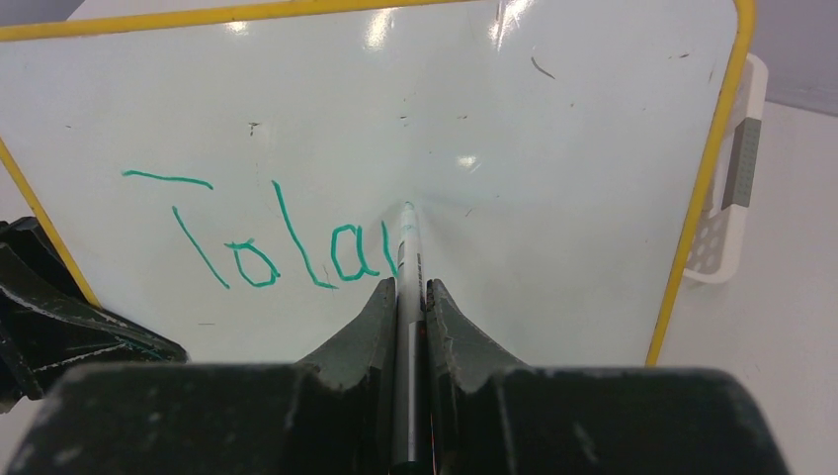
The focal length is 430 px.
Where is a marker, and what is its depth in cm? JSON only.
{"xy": [411, 411], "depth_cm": 9.1}
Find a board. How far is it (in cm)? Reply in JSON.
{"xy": [225, 147], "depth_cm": 20.3}
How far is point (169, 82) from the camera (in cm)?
18.9
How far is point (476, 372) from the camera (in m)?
0.072
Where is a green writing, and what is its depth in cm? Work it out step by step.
Position in the image: (245, 246)
Opposite edges: (237, 243), (269, 285)
Size in the image = sqrt((269 - 237)**2 + (285 - 243)**2) = 53 px
Actual size ~ 3.0 cm
Depth = focal length * actual size / size in the image = 430 * 3.0 / 53 = 24.3 cm
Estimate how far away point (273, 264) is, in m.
0.239
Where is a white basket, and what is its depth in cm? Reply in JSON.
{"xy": [719, 232], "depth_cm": 29.8}
